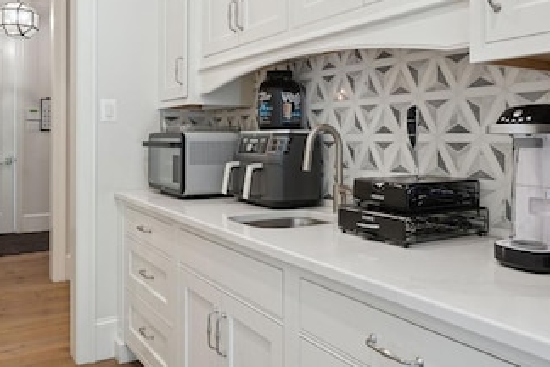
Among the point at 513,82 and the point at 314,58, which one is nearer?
the point at 513,82

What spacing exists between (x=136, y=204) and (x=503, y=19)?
5.86 feet

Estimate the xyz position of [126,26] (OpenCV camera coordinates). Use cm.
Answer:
(-77, -82, 272)

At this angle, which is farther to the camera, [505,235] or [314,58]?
[314,58]

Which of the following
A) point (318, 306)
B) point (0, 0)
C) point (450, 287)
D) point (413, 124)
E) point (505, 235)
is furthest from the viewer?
point (0, 0)

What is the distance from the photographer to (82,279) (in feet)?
8.85

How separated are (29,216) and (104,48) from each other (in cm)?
442

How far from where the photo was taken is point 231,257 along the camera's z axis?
162cm

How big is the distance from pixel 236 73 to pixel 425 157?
89 cm

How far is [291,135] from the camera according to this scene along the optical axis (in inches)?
82.2

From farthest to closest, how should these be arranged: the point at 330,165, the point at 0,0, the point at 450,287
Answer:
the point at 0,0
the point at 330,165
the point at 450,287

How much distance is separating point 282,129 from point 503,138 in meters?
0.97

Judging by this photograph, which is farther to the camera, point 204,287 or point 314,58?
point 314,58

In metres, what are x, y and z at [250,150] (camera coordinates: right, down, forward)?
(-0.10, -0.14, 2.24)

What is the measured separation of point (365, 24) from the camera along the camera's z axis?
1.50m

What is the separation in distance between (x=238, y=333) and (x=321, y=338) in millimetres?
418

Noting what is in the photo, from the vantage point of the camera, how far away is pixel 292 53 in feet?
6.07

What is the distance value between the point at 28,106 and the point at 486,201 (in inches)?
237

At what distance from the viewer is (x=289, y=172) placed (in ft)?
6.82

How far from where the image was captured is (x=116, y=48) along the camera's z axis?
8.88ft

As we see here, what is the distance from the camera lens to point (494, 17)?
110cm

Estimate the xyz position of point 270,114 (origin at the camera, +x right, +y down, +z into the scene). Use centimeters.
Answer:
(-2, -30, 230)

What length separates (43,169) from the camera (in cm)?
653
